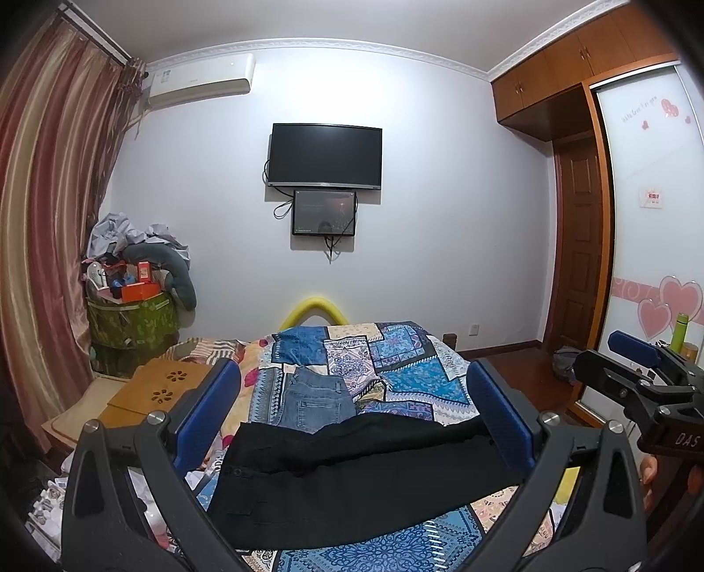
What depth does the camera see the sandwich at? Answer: no sandwich in this image
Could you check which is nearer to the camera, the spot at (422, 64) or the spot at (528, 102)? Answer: the spot at (528, 102)
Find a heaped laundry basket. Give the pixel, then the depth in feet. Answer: (132, 317), 3.8 ft
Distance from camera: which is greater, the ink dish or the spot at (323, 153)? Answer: not in this picture
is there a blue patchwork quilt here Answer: yes
